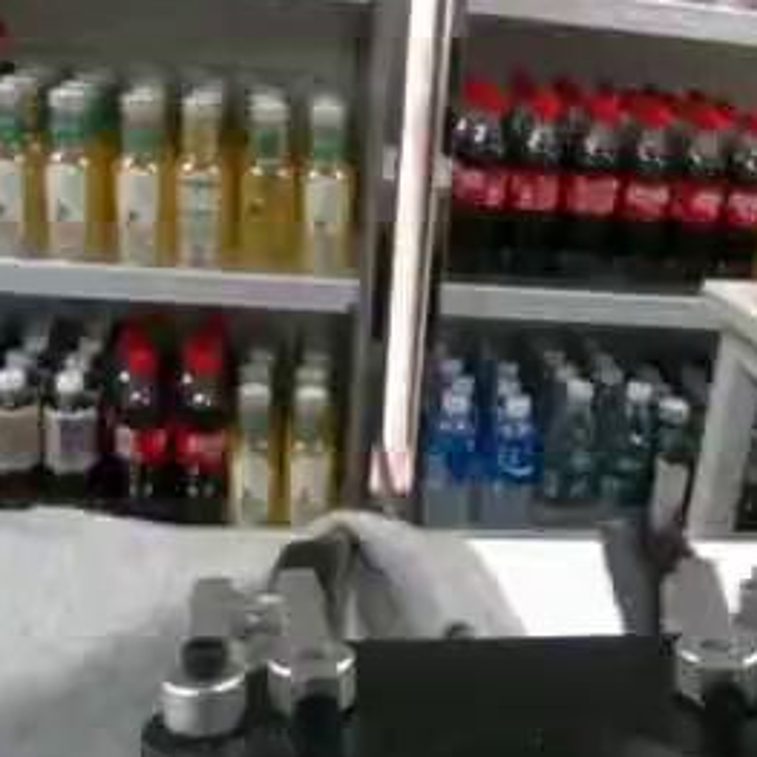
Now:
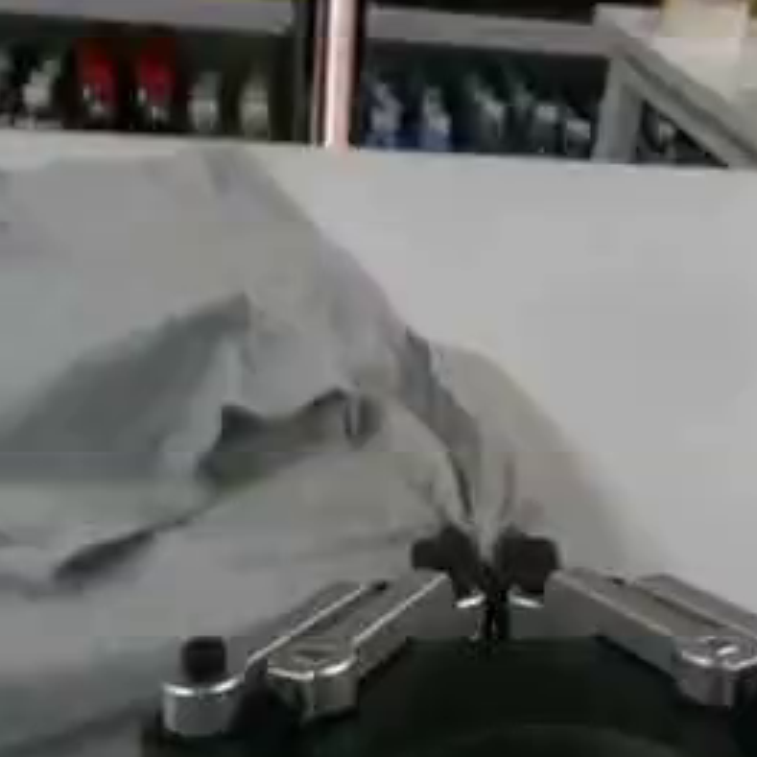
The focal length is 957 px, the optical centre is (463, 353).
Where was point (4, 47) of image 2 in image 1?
[41, 326]
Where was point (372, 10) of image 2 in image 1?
[444, 285]
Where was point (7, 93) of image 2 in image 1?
[38, 380]
